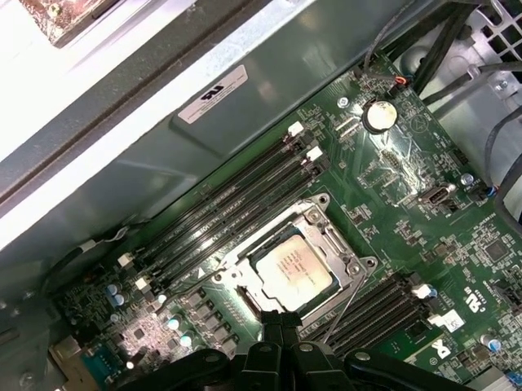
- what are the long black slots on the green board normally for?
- They hold memory modules (RAM) and connect them to the motherboard.
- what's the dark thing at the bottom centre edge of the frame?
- the black gripper
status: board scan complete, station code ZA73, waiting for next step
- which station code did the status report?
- ZA73
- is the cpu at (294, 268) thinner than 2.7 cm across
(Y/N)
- N
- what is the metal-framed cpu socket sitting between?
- two banks of memory slots
